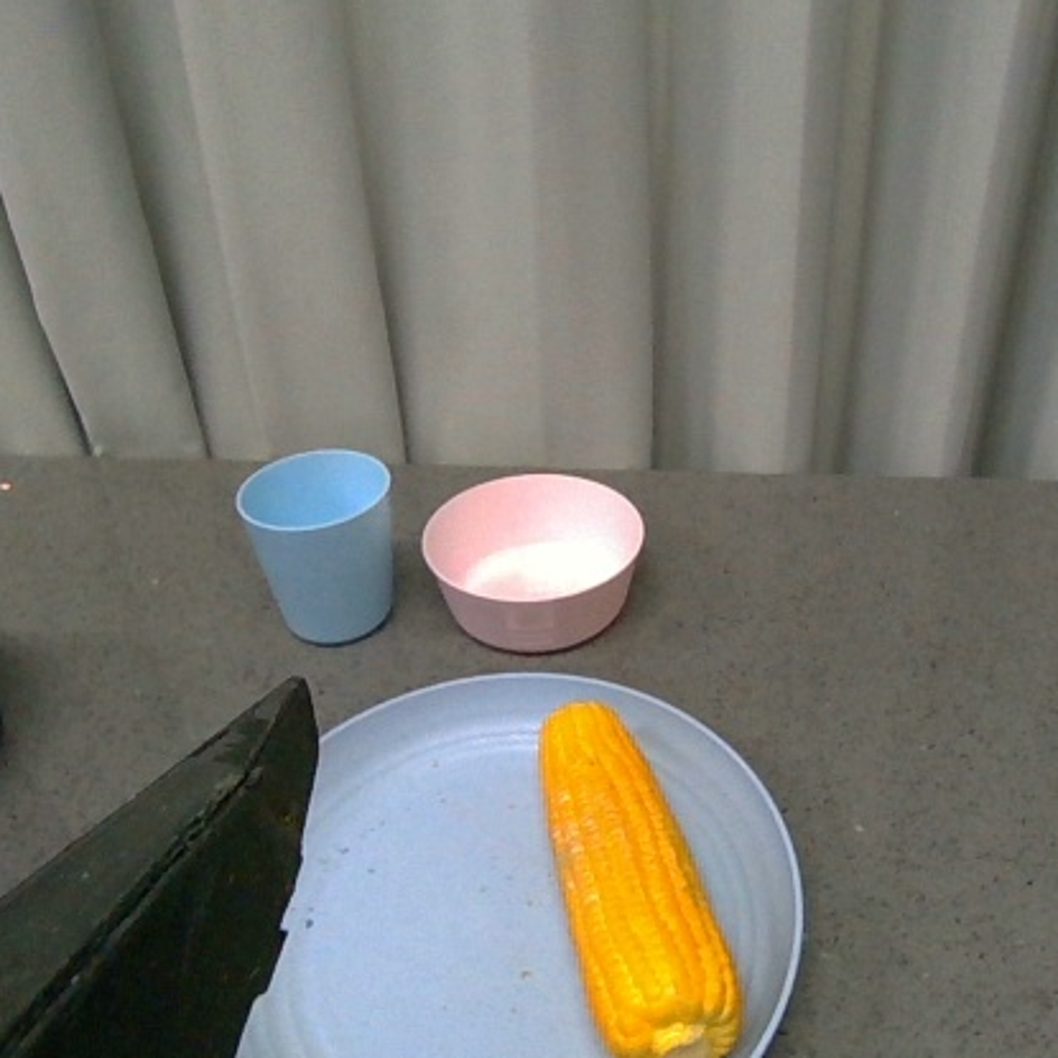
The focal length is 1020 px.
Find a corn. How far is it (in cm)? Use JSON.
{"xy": [636, 885], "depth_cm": 35.3}
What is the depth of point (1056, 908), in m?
0.398
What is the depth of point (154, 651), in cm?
54.0
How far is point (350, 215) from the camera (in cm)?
61.5
